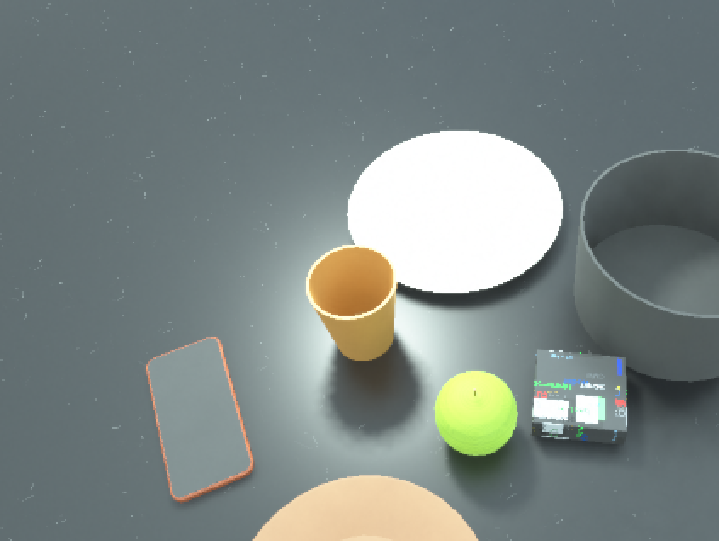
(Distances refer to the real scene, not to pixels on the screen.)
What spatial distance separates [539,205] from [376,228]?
0.19 m

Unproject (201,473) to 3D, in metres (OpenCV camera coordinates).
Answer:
(-0.143, 0.184, 0.717)

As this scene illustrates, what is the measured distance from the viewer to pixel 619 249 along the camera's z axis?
80.3 cm

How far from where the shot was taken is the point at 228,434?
0.74m

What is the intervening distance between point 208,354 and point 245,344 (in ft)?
0.13

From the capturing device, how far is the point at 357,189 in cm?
88.9

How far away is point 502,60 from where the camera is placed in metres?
1.02

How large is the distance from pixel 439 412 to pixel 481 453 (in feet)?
0.17

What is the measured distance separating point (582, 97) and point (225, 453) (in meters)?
0.61

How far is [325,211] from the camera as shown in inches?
35.40

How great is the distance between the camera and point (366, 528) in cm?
66.7

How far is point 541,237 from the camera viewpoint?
814mm

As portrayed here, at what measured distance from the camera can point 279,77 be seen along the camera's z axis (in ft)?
3.49

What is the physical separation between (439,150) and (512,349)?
0.932 feet

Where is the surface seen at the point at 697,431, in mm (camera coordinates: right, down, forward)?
(307, 146, 678)

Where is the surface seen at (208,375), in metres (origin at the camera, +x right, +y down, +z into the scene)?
(-0.150, 0.103, 0.779)

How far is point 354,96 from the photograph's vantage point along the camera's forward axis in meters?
1.02
